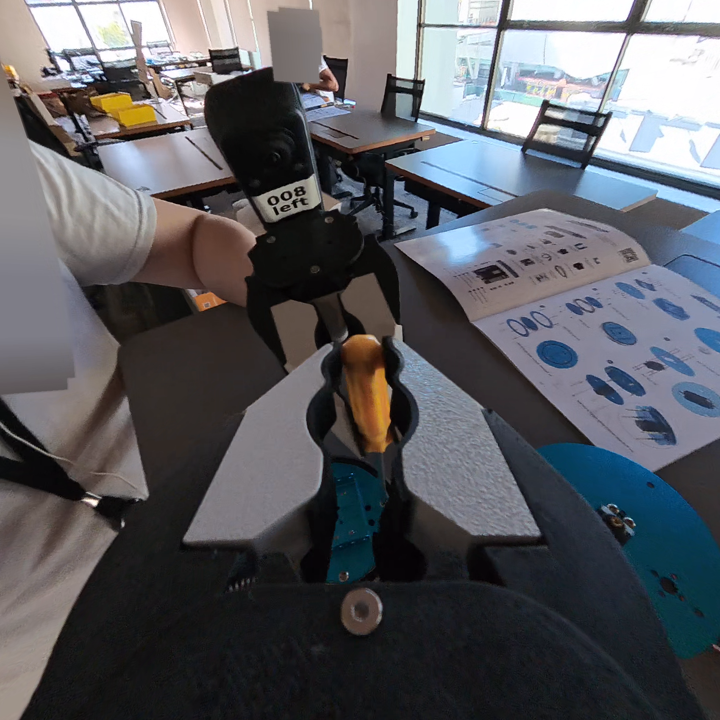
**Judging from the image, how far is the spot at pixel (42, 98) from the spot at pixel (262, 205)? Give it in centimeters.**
Close to 637.5 cm.

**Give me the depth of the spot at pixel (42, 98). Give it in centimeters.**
434.3 cm from the camera.

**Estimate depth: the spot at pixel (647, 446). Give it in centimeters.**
I'd say 27.0 cm.

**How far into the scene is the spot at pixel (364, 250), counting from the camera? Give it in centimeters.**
About 22.0 cm from the camera.

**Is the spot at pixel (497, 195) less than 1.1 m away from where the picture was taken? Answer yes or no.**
No

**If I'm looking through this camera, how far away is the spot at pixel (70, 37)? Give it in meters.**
Roughly 4.950 m from the viewpoint.

